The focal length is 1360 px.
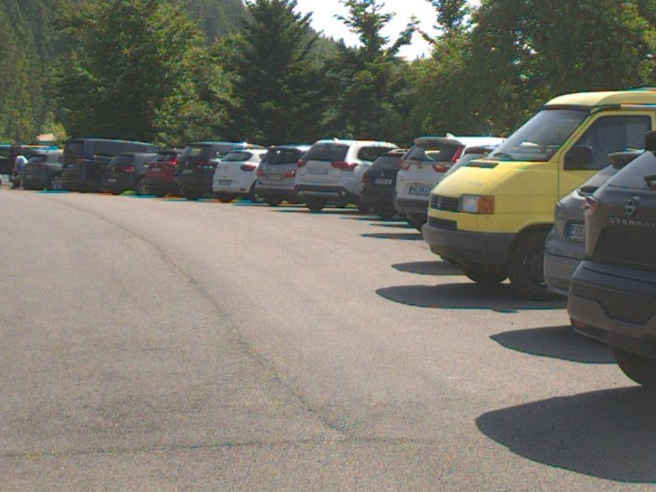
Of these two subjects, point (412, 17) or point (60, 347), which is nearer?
point (60, 347)

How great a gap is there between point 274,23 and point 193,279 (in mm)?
39522

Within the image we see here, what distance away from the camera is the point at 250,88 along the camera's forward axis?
52290 millimetres

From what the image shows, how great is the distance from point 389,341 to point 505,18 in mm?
25965

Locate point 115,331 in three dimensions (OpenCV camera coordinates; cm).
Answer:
(-164, 62, 1056)

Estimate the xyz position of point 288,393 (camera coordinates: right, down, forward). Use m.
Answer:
(-0.23, 0.82, 8.07)

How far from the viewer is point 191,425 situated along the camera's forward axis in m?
7.18

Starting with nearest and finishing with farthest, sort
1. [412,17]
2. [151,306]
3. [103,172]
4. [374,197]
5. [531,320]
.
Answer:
[531,320]
[151,306]
[374,197]
[103,172]
[412,17]

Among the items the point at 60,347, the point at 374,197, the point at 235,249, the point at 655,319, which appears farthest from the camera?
the point at 374,197

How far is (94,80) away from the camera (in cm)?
6206

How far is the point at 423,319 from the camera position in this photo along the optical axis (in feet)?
37.0

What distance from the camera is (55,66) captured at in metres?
69.1

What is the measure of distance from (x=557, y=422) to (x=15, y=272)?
917 centimetres

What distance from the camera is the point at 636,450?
6793mm

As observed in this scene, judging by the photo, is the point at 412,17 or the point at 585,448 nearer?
the point at 585,448

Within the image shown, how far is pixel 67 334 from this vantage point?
10539 mm

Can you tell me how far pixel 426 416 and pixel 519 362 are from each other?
184cm

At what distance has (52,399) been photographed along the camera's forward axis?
7.97 meters

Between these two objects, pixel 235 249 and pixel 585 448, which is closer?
pixel 585 448

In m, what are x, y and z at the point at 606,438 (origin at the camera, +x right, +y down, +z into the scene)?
(1.41, 0.93, 6.94)

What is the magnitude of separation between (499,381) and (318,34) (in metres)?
45.8

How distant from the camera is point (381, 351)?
9.49 meters

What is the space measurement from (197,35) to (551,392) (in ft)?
177
